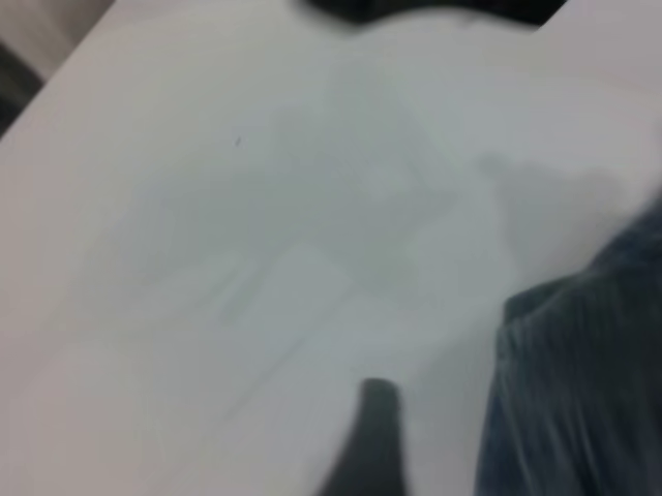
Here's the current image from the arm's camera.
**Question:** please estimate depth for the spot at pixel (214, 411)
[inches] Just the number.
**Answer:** 13.9

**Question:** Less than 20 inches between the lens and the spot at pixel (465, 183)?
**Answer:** Yes

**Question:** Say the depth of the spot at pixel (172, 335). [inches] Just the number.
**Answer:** 15.8

